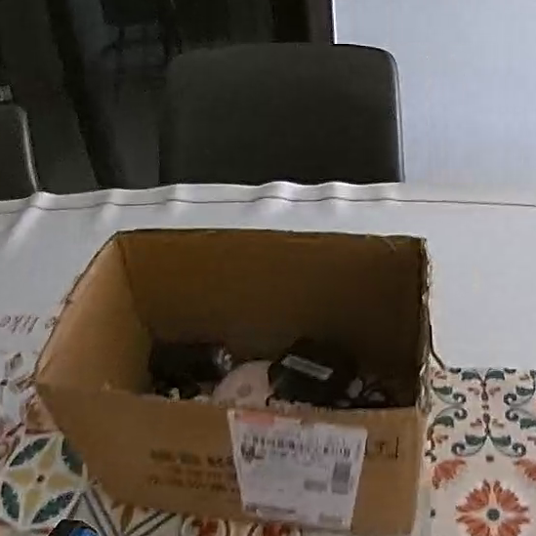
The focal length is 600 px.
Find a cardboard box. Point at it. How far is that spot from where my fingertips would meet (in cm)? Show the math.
Where the fingertips would meet: pixel (347, 523), depth: about 12.9 cm
Cardboard box: pixel (248, 290), depth: about 44.2 cm
Forward = object depth - fingertip depth = 44.2 - 12.9 = 31.3 cm
Right of the fingertips: about -7.1 cm
Down from the fingertips: about -8.6 cm
Straight-line distance = sqrt(forward^2 + right^2 + down^2) = sqrt(31.3^2 + (-7.1)^2 + (-8.6)^2) = 33.2 cm
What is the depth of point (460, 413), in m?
0.483
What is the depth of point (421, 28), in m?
1.305
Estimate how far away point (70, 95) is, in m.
1.586
